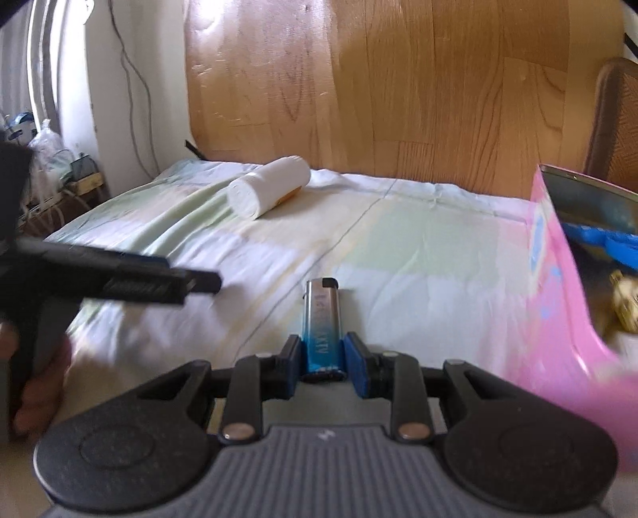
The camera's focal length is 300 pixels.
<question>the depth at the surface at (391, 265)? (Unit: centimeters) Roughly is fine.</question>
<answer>About 23 cm.</answer>
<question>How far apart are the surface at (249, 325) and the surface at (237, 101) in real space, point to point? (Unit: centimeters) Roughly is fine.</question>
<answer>About 45 cm.</answer>
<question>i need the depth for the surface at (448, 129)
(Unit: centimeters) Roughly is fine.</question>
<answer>About 33 cm.</answer>
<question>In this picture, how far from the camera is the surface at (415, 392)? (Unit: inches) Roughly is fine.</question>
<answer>About 3 in.</answer>
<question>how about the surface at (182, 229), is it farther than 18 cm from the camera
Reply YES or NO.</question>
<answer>YES.</answer>
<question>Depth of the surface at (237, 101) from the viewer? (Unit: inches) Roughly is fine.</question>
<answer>About 18 in.</answer>
